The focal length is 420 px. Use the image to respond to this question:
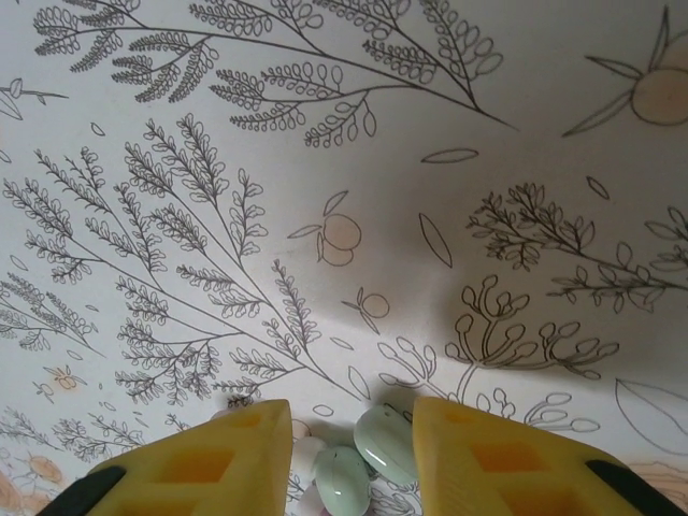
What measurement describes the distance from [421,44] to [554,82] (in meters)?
0.025

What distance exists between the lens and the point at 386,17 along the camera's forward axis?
0.255ft

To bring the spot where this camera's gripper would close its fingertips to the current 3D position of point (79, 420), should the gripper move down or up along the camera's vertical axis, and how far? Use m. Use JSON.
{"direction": "down", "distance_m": 0.030}

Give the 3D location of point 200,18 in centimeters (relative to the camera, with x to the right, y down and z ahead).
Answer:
(-3.1, -5.0, 8.8)

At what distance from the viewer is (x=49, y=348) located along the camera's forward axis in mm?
152

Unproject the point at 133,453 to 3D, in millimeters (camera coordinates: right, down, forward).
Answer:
(-35, 32, 68)

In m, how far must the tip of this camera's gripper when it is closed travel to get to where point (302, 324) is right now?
0.030

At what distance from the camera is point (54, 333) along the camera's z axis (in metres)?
0.148

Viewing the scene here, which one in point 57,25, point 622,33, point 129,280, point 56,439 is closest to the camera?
point 622,33

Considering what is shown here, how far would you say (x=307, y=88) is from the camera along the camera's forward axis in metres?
0.087

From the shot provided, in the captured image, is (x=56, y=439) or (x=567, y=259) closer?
(x=567, y=259)

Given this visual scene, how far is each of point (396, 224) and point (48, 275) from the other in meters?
0.117

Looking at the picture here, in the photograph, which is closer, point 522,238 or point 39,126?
point 522,238

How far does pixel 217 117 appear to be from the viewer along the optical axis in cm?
9.6

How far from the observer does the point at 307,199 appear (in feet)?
0.320

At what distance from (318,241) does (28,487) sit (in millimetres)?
218

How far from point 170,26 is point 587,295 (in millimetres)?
106

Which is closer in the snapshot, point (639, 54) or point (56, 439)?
point (639, 54)

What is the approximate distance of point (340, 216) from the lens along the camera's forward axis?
0.318ft

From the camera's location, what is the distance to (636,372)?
3.60 inches

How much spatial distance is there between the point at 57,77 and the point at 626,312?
5.65 inches

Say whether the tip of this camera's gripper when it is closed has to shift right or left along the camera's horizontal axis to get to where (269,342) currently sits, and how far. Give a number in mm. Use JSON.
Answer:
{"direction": "left", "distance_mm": 23}

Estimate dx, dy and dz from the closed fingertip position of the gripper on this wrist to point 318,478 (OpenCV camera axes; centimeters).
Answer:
(-1.0, 3.0, 3.0)

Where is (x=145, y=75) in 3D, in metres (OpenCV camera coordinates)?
(-0.047, -0.042, 0.097)

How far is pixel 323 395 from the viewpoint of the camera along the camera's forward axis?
0.122 meters

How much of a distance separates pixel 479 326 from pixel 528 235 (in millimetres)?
24

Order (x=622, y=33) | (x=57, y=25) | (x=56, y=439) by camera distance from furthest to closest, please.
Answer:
(x=56, y=439), (x=57, y=25), (x=622, y=33)
